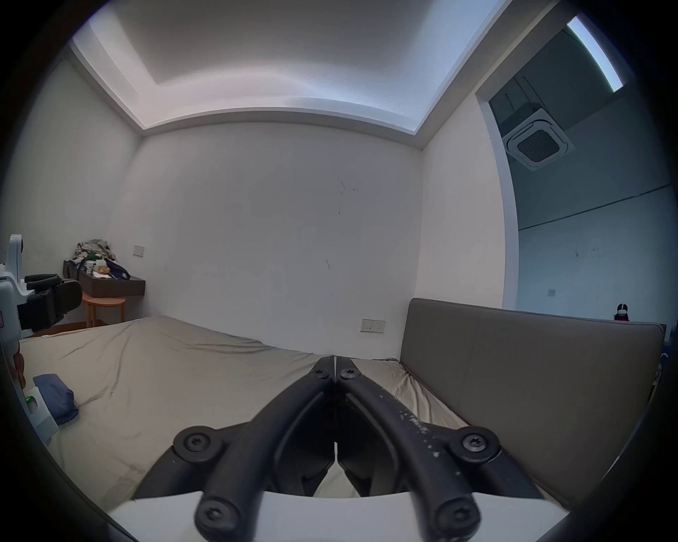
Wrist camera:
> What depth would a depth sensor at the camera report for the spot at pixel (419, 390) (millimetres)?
912 mm
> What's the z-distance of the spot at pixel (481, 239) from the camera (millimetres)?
818 mm
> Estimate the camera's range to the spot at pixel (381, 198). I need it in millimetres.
1489 mm
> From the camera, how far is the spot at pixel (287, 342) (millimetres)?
1358 mm
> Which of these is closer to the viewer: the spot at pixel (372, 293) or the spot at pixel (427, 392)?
The spot at pixel (427, 392)
